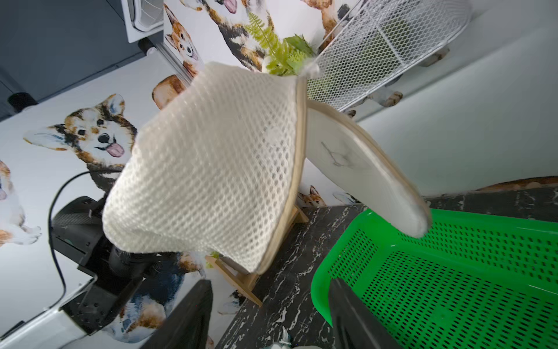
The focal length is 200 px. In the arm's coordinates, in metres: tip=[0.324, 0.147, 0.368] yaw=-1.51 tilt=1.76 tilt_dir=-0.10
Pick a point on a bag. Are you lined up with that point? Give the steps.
Bag: pixel (211, 169)
Where the gripper would land if it went straight down: below the picture
Error right in the picture ≈ 0.005 m
Error up in the picture ≈ 0.030 m
Picture right, in the arm's axes = (cos(yaw), sin(yaw)) = (cos(-1.51), sin(-1.51)) = (0.061, -0.998)
Picture up, in the arm's axes = (-sin(yaw), cos(yaw)) = (0.998, 0.061)
Move = error right · picture right + error up · picture up = 0.005 · (0.061, -0.998) + 0.030 · (0.998, 0.061) = (0.030, -0.003) m
Target = tip + move = (0.324, 0.147) + (0.030, -0.003) = (0.354, 0.144) m
Length of the move = √(0.030² + (-0.003)²) = 0.030 m
Lined up (within 0.02 m)? 0.030 ≥ 0.02, so no
